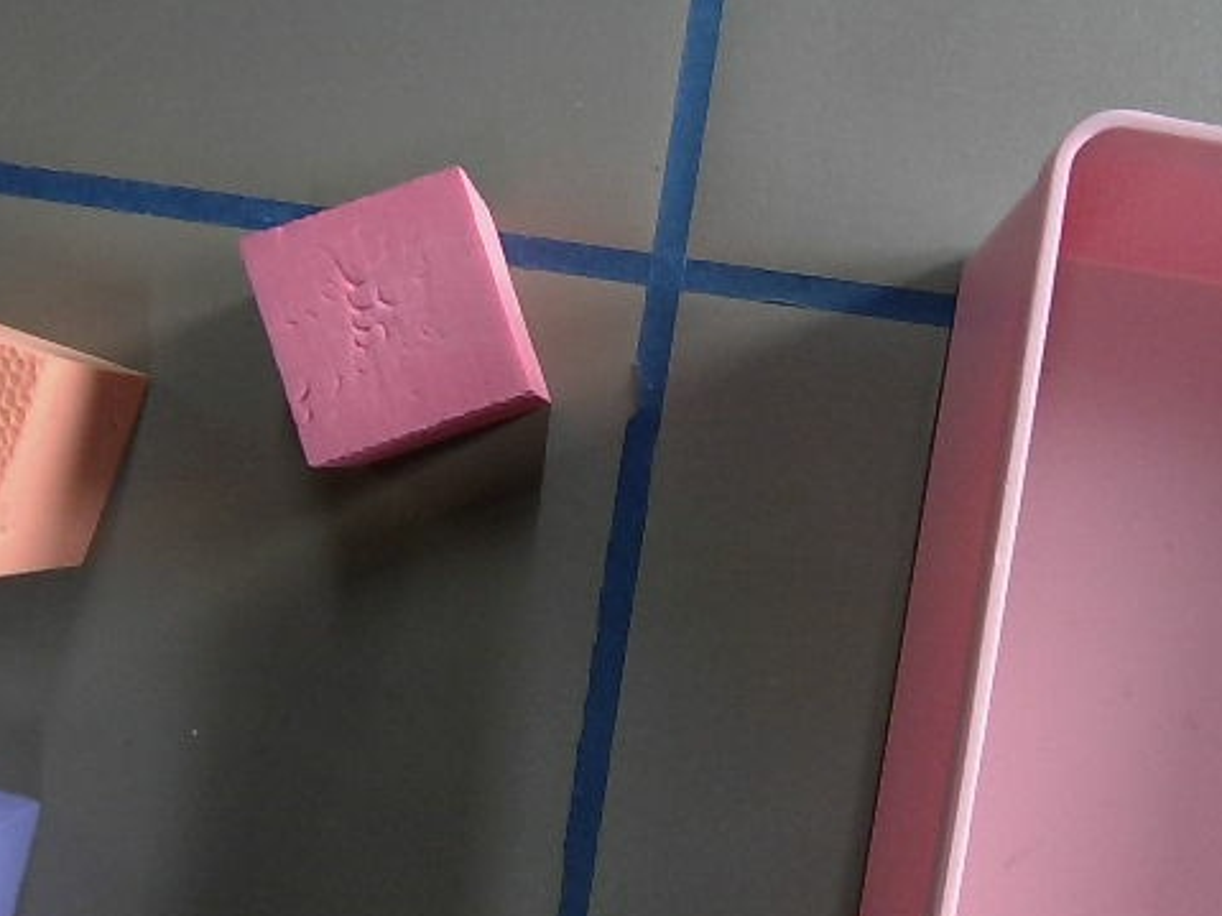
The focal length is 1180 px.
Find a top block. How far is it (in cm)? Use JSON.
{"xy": [386, 289], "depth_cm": 29.9}
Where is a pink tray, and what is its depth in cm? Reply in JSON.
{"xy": [1164, 794], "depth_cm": 34.7}
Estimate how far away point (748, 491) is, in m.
0.35
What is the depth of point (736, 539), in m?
0.35
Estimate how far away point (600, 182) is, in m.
0.36
